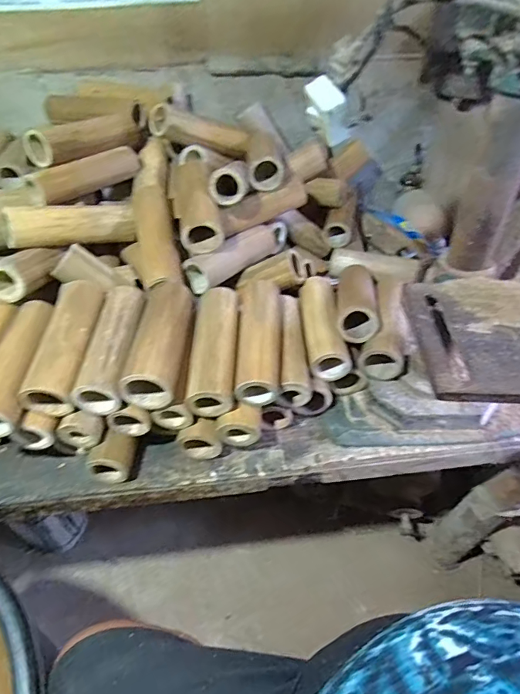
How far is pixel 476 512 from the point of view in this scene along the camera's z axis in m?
0.800

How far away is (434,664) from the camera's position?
11.73 inches

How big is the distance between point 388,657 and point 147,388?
0.367 metres

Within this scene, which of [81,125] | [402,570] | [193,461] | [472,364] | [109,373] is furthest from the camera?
[402,570]

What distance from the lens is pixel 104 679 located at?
0.432m

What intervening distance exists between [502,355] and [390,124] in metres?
0.743

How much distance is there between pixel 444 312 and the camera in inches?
17.88

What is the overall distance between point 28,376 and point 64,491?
0.161m

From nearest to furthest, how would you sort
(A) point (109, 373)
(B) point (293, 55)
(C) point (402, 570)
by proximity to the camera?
(A) point (109, 373) → (B) point (293, 55) → (C) point (402, 570)

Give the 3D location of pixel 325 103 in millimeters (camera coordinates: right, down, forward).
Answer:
(60, -225, 419)

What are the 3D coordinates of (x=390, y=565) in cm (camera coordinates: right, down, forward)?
(28.8, 48.4, 100.7)

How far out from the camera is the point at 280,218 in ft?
2.767

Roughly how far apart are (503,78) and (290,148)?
60.3 centimetres

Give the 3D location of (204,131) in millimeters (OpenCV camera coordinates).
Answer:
(-93, -360, 759)

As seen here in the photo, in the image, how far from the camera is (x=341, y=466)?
23.35 inches

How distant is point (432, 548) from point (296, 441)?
0.627m

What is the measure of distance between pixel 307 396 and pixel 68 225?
0.419 meters

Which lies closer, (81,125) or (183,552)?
(81,125)

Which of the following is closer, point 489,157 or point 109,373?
point 489,157

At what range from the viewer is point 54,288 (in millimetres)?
640

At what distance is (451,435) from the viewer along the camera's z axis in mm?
606

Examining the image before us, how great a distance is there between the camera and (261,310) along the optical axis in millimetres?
602

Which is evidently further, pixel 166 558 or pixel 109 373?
pixel 166 558
